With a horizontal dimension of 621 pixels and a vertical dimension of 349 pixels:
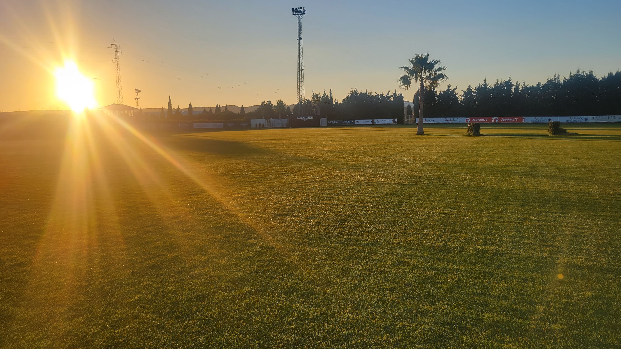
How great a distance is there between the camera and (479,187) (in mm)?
8060

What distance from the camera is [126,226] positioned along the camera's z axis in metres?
5.72

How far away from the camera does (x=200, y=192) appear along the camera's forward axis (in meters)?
8.26

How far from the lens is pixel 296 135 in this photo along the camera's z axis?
108 feet

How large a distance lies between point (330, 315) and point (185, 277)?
1763mm

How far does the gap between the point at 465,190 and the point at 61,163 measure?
1538 centimetres

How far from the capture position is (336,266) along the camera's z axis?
398 centimetres

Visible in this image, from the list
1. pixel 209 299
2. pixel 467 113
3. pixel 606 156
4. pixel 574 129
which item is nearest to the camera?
pixel 209 299

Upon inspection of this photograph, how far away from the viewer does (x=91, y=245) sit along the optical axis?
4.87m

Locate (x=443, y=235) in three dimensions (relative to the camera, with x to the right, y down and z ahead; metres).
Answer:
(1.95, 0.89, 4.95)

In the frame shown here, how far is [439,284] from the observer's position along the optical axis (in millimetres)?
3502

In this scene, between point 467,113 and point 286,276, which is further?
point 467,113

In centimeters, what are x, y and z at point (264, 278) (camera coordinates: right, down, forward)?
(-51, 114, 371)

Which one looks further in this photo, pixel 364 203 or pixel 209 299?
pixel 364 203

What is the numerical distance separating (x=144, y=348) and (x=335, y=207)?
4.41 meters

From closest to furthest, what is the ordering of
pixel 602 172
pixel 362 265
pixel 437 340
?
pixel 437 340
pixel 362 265
pixel 602 172

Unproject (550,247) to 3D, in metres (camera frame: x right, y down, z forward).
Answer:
(3.16, 0.97, 4.45)

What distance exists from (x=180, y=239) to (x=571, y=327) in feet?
15.2

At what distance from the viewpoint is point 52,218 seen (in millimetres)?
6285

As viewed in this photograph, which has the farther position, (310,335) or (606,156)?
(606,156)

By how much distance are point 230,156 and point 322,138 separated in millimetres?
12501

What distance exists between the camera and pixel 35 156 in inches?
663

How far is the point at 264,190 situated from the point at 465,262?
526 cm
